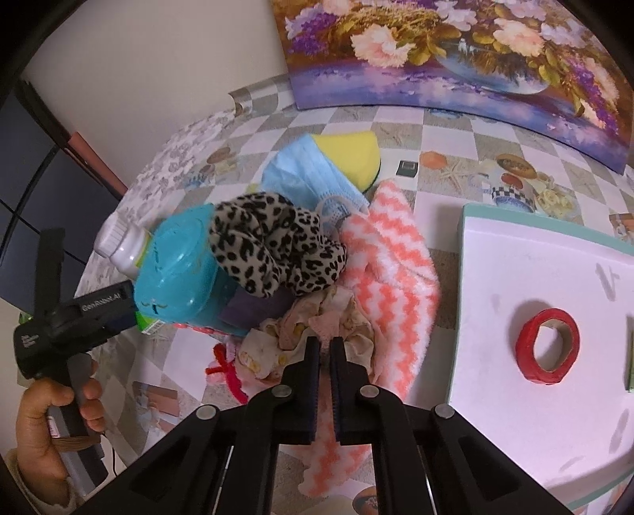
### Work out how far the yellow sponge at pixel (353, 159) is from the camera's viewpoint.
202 millimeters

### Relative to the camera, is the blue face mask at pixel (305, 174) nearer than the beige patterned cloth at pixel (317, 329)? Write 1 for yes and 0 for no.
0

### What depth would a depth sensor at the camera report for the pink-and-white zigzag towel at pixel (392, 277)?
147 millimeters

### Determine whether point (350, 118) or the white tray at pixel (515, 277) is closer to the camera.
The white tray at pixel (515, 277)

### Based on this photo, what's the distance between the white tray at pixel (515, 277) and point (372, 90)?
309 millimeters

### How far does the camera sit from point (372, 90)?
268 millimeters

